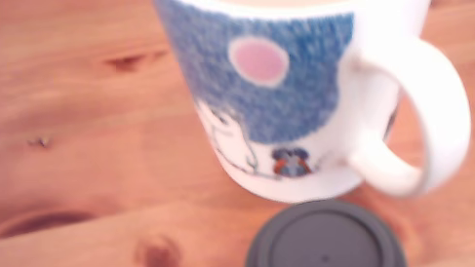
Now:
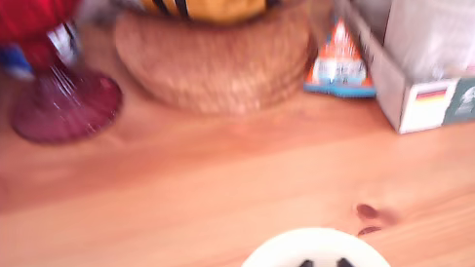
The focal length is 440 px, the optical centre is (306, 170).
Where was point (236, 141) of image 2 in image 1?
out of view
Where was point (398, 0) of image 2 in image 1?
out of view
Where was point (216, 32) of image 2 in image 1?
out of view
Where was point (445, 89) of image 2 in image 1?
out of view
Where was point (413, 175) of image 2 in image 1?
out of view
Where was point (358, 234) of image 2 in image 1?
hidden
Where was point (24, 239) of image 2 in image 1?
out of view
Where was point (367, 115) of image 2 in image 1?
out of view
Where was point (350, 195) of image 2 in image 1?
out of view
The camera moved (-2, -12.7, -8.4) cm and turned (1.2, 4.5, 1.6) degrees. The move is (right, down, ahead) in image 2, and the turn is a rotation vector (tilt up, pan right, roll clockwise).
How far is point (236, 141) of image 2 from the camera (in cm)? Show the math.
Match in image 1: out of view, so can't triangulate
Depth by eye ≈ 37.9 cm
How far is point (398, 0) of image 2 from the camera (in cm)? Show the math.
Match in image 1: out of view, so can't triangulate
Depth by eye ≈ 34.3 cm
